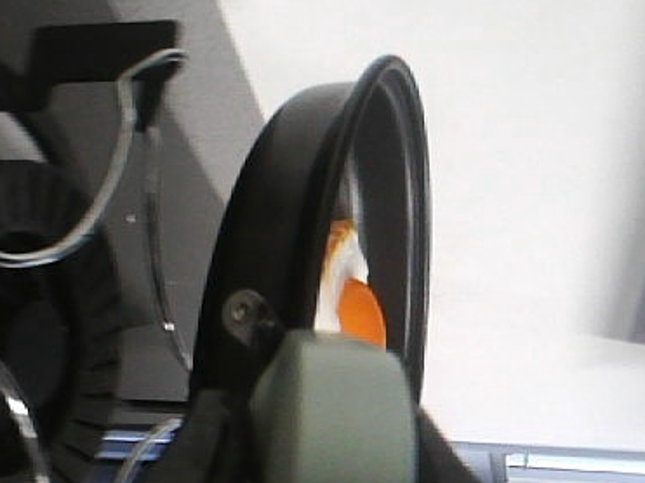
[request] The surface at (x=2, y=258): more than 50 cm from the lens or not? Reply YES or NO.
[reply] NO.
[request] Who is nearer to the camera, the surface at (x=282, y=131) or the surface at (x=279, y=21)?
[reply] The surface at (x=282, y=131).
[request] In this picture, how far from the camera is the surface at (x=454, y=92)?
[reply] 54 cm.
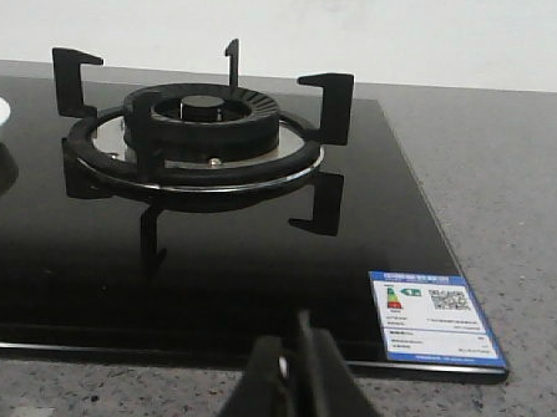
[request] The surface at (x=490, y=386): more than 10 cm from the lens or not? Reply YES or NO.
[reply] YES.
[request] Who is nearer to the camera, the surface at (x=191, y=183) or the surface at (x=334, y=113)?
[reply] The surface at (x=191, y=183).
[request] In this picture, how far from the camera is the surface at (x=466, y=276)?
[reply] 31 cm.
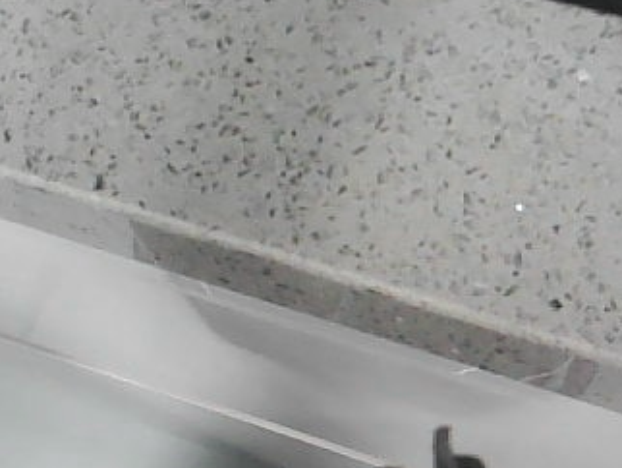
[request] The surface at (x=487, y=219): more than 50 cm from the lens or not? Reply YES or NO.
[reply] NO.
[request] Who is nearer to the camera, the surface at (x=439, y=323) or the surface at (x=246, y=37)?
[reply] The surface at (x=439, y=323).
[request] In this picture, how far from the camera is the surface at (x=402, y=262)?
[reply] 22 cm.
